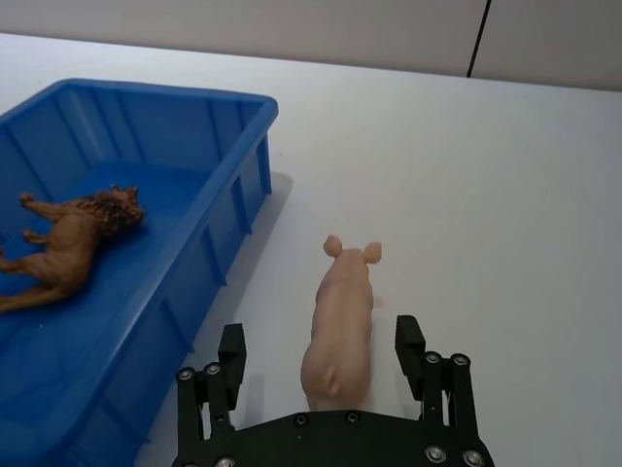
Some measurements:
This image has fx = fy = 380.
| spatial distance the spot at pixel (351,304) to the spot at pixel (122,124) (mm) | 244 |
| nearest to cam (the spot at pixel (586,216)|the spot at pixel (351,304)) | spot at pixel (351,304) |
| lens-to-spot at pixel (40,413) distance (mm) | 185 |
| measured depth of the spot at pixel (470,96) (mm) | 419 |
